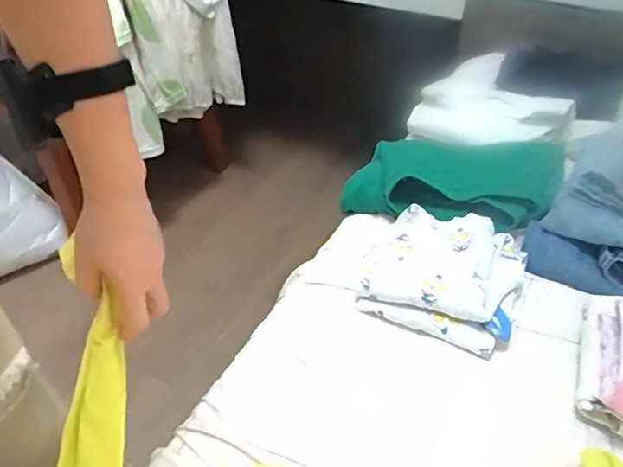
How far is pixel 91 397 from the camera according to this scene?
1.357 ft

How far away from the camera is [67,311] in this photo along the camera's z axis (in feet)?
4.635

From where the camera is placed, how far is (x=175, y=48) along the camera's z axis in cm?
126.9

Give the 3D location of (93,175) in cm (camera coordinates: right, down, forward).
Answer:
(-17.0, -4.6, 40.7)

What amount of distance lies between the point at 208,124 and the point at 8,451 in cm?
125.7

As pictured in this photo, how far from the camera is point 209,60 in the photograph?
140.4cm

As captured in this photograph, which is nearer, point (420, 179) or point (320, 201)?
point (420, 179)

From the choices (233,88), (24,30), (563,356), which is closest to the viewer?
(24,30)

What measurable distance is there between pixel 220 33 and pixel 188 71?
0.495 feet

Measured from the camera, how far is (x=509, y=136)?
2.813 ft

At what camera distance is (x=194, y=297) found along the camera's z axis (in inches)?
53.07

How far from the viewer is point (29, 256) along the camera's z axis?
138.9cm

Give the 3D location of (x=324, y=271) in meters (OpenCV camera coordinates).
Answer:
(0.017, 0.051, 0.686)

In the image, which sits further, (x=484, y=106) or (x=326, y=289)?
(x=484, y=106)

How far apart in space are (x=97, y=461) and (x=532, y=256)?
527mm

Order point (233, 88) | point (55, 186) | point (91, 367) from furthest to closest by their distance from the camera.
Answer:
point (233, 88)
point (55, 186)
point (91, 367)

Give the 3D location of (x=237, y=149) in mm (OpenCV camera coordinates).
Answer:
(-258, -294, 1816)

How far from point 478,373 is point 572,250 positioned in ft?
0.660

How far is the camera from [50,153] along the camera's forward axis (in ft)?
4.100

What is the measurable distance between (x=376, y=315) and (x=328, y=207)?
3.211 ft

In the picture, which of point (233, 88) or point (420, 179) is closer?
point (420, 179)

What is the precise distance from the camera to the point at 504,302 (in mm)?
587

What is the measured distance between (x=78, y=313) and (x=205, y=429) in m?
1.048
